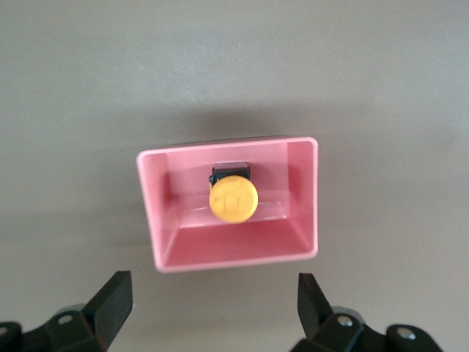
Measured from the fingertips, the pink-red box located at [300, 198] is 14 centimeters away.
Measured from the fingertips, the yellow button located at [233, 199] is 7 centimeters away.
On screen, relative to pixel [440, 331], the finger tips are higher.
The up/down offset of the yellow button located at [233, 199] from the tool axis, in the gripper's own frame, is 3 centimeters up.
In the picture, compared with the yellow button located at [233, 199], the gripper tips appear lower.
